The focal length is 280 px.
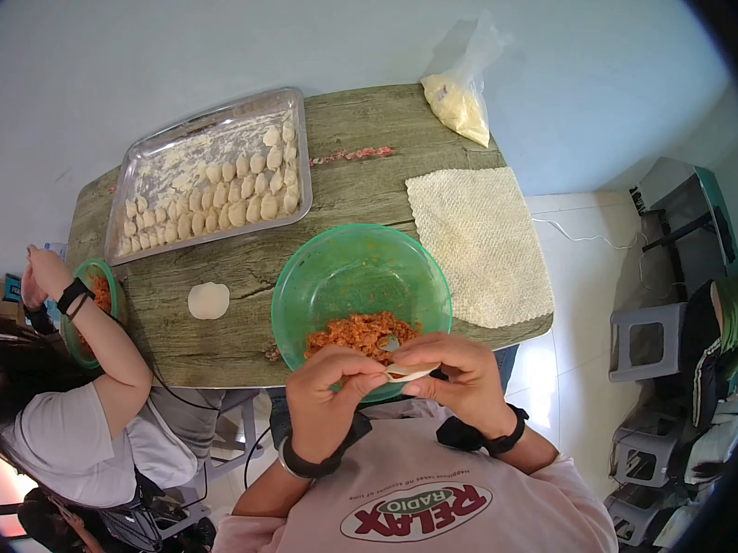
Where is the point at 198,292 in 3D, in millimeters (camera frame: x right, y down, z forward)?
(-305, 33, 444)

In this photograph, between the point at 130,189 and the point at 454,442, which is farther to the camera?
the point at 130,189

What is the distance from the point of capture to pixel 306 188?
432 millimetres

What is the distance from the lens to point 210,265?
461mm

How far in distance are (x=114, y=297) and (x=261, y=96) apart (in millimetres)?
516

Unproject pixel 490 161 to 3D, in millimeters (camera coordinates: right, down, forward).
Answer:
(247, -225, 498)

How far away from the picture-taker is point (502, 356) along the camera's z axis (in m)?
0.56

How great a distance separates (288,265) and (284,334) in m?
0.10

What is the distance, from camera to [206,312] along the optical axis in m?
0.44

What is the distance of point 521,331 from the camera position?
0.42m

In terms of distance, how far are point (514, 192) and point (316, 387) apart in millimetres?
485

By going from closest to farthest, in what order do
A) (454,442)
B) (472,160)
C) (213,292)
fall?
1. (454,442)
2. (213,292)
3. (472,160)

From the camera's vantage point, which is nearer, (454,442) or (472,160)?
(454,442)

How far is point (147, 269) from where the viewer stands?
46.0 cm

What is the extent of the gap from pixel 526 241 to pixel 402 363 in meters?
0.36

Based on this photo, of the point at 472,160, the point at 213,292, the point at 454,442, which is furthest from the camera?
the point at 472,160

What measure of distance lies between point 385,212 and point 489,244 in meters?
0.19

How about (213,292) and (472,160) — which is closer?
(213,292)

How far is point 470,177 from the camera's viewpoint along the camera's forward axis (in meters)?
0.48

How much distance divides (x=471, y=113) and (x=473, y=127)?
2.9 centimetres

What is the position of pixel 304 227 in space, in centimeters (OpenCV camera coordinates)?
(-11.0, -8.4, 47.1)

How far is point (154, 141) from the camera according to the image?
49.8 cm

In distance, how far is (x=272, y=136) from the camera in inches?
19.47
